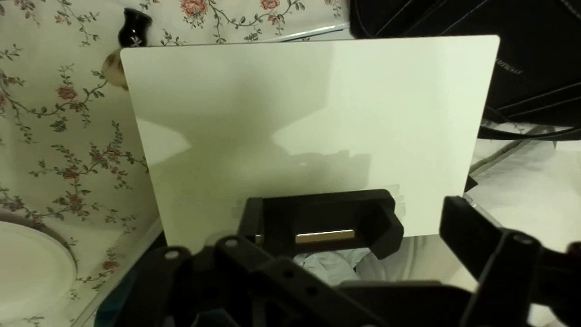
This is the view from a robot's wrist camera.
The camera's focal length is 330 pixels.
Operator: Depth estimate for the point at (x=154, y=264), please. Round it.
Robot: about 10 centimetres
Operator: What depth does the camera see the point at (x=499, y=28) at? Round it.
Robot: about 36 centimetres
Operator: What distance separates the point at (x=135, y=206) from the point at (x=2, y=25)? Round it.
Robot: about 32 centimetres
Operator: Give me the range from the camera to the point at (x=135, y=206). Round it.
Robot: about 60 centimetres
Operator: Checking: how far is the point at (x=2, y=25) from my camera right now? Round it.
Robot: about 46 centimetres
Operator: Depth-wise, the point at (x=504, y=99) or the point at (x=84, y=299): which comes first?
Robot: the point at (x=504, y=99)
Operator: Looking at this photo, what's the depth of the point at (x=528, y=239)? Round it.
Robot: about 11 centimetres
